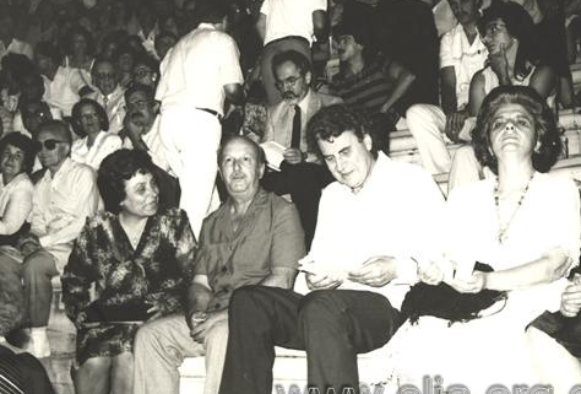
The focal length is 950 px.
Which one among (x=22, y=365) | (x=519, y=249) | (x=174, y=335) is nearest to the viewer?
(x=22, y=365)

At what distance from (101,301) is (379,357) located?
4.53ft

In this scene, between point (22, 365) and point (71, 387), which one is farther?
point (71, 387)

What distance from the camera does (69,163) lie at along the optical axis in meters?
4.86

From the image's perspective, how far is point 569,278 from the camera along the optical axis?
125 inches

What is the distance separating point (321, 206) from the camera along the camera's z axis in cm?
379

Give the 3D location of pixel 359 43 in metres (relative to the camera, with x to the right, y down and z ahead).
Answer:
(0.34, -0.75, 4.68)

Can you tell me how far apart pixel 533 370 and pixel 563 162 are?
0.81m

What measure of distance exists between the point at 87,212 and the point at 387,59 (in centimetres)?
158

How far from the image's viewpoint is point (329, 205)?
12.4ft

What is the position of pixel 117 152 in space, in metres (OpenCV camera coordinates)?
(-0.80, -0.20, 4.41)

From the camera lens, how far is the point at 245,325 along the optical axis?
3.38 metres

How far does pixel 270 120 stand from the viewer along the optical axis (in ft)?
14.4

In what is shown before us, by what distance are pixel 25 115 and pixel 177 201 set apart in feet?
5.16

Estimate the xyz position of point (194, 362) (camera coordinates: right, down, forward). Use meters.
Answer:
(-0.39, 0.67, 3.83)

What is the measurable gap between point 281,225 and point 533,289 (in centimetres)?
110

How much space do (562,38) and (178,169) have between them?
6.03 ft

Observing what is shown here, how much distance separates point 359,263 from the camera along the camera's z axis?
11.6 feet

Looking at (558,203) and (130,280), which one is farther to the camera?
(130,280)

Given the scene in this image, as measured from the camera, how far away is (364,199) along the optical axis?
3651mm

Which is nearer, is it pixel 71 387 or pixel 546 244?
pixel 546 244

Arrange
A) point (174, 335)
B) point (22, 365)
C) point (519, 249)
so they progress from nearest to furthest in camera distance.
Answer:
point (22, 365) → point (519, 249) → point (174, 335)

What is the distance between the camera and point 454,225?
3.41 metres
